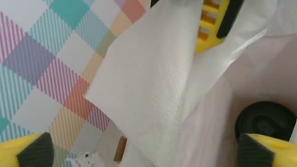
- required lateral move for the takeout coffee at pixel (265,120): right
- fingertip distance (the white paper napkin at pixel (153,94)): 3.2 cm
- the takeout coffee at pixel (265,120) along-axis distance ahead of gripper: 19.4 cm
